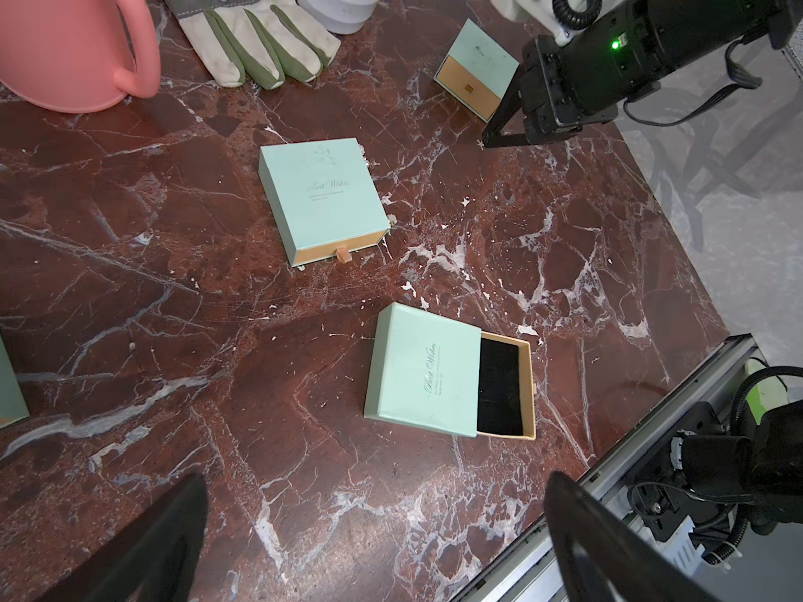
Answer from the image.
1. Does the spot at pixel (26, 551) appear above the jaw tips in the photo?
No.
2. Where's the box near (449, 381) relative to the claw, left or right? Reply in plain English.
Measured against the claw, the box near (449, 381) lies right.
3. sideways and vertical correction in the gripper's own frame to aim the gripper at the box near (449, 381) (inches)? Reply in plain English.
To line the gripper up with the box near (449, 381) in its own frame, it should move 2.5 in to the right and 4.0 in down.
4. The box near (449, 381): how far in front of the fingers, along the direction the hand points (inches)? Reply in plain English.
The along-axis distance from the fingertips to the box near (449, 381) works out to 6.6 in.
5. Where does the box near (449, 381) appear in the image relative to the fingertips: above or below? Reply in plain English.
In the image, the box near (449, 381) is above the fingertips.
